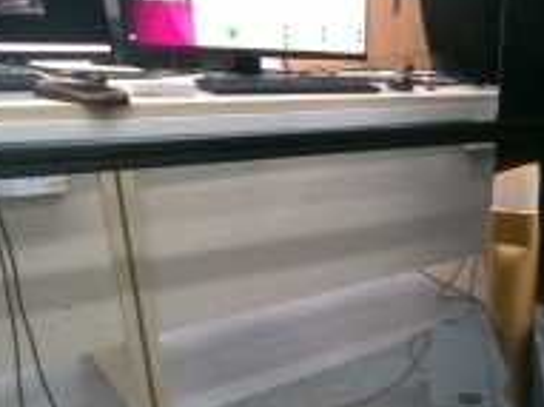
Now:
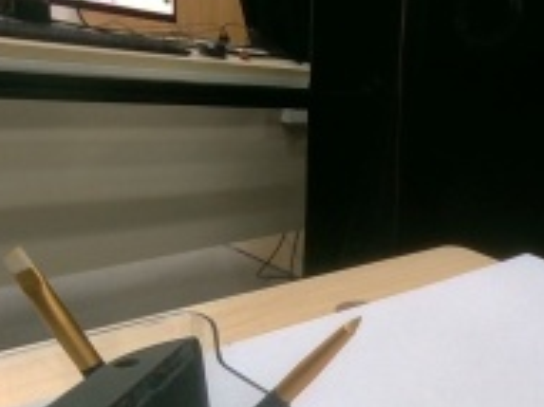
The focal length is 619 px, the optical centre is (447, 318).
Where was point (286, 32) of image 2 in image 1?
[468, 56]
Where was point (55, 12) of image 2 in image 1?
[265, 63]
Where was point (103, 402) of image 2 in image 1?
on the gripper
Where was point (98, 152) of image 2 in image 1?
[300, 191]
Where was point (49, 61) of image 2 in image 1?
[261, 113]
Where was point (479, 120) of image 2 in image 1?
out of view
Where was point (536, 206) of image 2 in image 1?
out of view
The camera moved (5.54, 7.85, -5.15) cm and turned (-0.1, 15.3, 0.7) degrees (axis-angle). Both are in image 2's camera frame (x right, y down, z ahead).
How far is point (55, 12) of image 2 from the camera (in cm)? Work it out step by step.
Match in image 1: (265, 63)
Lens distortion: small
Corrected for the turn = (265, 63) rotated by (0.1, -15.3, -0.7) degrees = (61, 33)
Shift in y = 33 - 12 = 21 px
Pixels from centre = 33 - 318 = -285 px
Depth = (focal length * move down - pixels from centre * move ahead) / shift = (619 * 7.85 - (-285) * (-5.15)) / 21 = (4859.15 - 1467.75) / 21 = 3391.4 / 21 = 161.5 cm
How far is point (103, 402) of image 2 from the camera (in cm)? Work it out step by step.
Match in image 1: it moves with the camera, so can't triangulate
Depth ~ 6.6 cm
